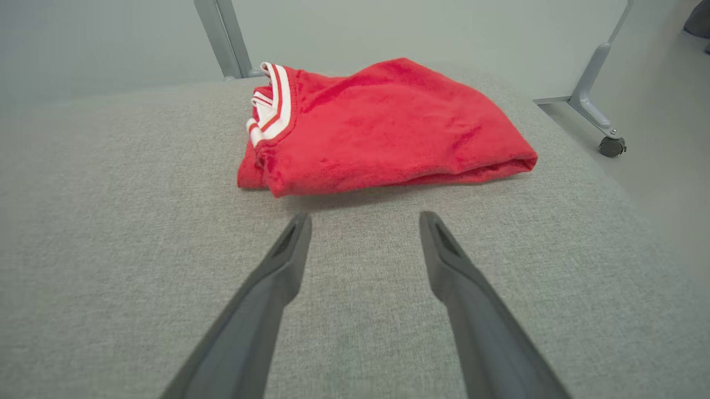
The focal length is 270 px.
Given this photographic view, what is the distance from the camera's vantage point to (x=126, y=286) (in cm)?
15.4

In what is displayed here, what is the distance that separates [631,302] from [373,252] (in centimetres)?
14.5

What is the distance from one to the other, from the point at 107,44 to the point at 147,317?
2.240 ft

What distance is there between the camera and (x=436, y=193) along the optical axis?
0.195 metres

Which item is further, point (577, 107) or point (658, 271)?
point (577, 107)

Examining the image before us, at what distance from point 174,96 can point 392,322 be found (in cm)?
34.1

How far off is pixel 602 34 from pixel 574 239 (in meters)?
0.809

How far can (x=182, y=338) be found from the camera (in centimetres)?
13.6

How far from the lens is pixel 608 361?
0.126 metres

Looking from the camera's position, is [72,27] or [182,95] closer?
[182,95]

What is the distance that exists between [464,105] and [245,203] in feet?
0.608

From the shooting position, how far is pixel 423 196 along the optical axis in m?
0.193

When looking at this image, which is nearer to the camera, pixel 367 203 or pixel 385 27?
pixel 367 203

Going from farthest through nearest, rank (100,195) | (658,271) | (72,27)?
(72,27) > (100,195) > (658,271)

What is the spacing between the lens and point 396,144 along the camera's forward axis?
0.188 metres

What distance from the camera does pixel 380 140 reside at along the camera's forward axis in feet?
0.623

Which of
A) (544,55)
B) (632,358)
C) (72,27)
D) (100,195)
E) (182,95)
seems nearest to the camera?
(632,358)

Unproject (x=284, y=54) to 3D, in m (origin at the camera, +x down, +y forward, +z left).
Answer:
(-0.326, 0.616, 0.158)

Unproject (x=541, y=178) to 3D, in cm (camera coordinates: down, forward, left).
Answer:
(-1.5, 20.9, -14.4)

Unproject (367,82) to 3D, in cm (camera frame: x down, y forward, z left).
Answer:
(-10.1, 23.8, -1.1)

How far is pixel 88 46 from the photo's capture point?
1.767 feet

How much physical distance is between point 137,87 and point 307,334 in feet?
2.442

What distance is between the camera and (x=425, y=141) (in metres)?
0.191
